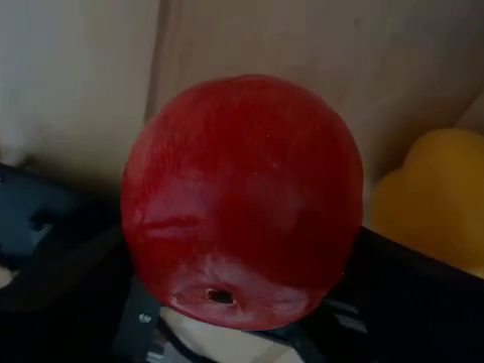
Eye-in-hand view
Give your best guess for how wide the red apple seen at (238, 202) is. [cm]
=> 6.6 cm.
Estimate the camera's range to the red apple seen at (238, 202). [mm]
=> 78 mm.
